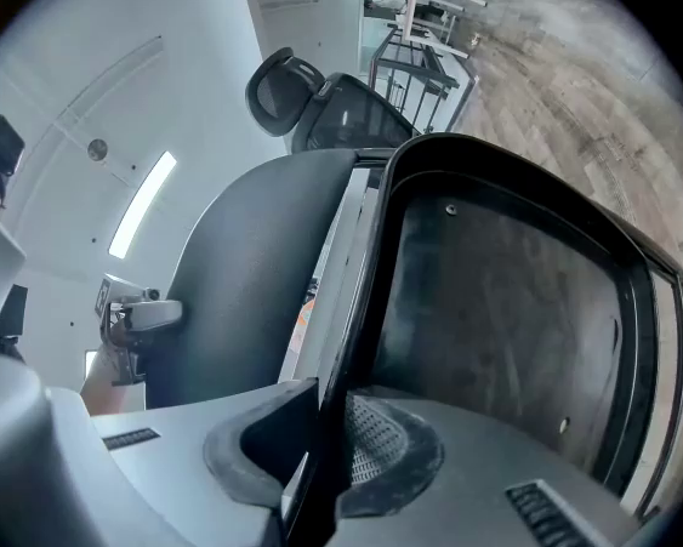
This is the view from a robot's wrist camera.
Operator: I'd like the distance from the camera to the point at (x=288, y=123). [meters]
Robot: Approximately 0.397 meters.
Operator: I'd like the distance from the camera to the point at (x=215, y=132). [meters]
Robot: Approximately 2.243 meters.
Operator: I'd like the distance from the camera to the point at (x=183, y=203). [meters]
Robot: Approximately 2.270 meters.
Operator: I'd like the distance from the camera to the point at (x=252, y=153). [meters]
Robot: Approximately 2.698 meters.
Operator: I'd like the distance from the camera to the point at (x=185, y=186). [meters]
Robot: Approximately 2.174 meters.
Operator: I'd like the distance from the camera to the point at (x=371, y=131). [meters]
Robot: Approximately 0.487 meters.
